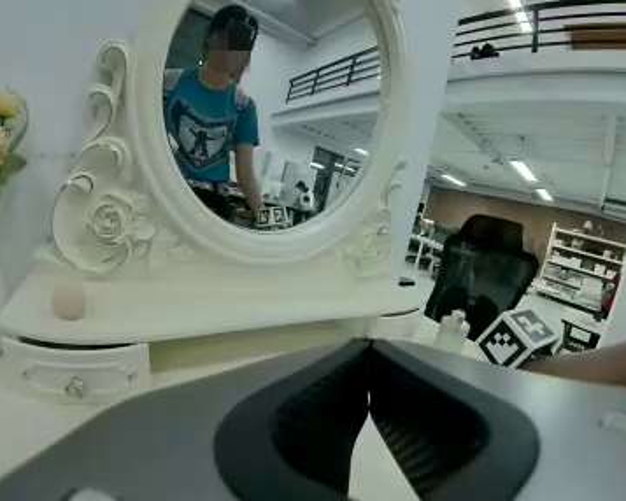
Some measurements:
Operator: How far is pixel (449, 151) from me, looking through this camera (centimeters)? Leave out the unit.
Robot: 386.2
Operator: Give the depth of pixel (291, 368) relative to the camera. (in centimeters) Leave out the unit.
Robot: 9.0
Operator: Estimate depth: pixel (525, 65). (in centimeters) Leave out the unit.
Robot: 162.3
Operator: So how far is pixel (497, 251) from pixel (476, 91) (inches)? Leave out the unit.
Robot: 84.8
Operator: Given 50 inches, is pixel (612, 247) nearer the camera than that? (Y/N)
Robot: N
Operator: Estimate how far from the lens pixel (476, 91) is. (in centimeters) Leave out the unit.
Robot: 215.3
